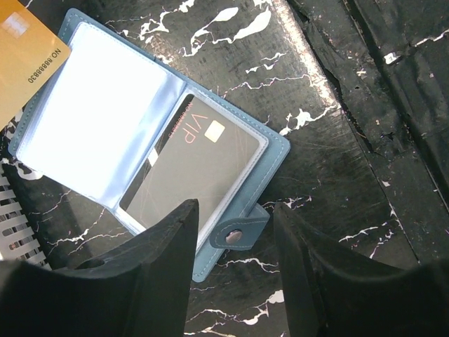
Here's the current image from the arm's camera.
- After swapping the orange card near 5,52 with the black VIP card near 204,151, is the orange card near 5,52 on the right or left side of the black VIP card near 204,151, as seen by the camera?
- right
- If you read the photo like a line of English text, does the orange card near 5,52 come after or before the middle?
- before
